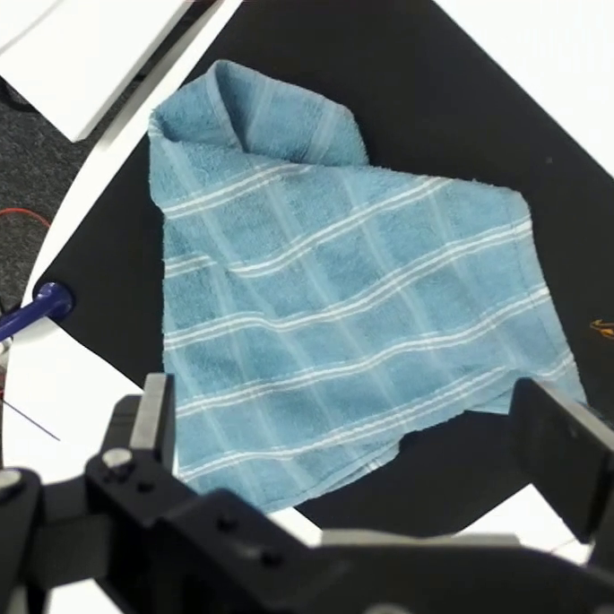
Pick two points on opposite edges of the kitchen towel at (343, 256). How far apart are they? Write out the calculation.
Real span ≈ 27.9 cm
Opposite edges: (164, 311), (524, 201)
Apparent span = √((524 − 164)² + (311 − 201)²) = 376 px
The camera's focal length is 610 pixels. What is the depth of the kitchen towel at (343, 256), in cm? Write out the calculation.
Distance = focal length × real span ÷ apparent span = 610 × 27.9 ÷ 376 = 45.3 cm
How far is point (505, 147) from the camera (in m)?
0.427
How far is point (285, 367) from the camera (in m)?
0.492
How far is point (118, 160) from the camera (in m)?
0.475
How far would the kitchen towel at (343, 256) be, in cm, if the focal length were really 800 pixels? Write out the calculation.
Distance = focal length × real span ÷ apparent span = 800 × 27.9 ÷ 376 = 59.4 cm
